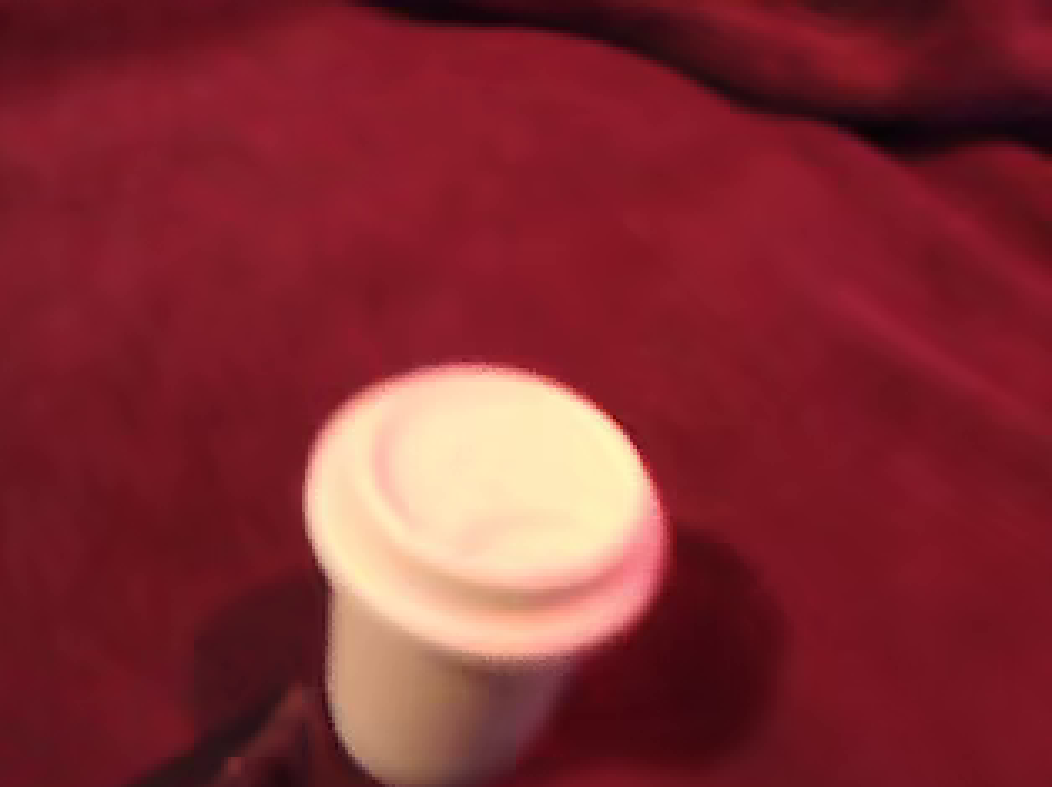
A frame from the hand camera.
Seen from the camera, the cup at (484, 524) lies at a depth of 14.3 cm.
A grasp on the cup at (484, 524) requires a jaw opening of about 3.3 cm.
